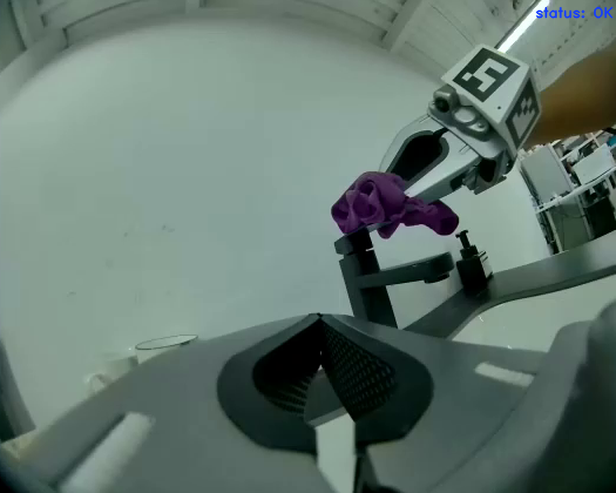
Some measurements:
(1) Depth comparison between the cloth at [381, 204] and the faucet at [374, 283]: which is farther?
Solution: The faucet
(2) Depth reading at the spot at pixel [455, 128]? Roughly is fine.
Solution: 13 cm
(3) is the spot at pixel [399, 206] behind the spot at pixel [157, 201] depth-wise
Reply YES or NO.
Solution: NO
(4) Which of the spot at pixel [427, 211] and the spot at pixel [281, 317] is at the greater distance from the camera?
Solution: The spot at pixel [281, 317]
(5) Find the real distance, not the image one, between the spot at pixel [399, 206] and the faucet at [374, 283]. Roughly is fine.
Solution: 9 cm
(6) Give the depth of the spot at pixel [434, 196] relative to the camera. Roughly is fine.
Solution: 15 cm
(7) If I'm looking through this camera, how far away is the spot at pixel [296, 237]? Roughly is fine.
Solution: 29 cm
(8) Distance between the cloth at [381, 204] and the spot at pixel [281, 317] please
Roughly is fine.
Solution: 20 cm
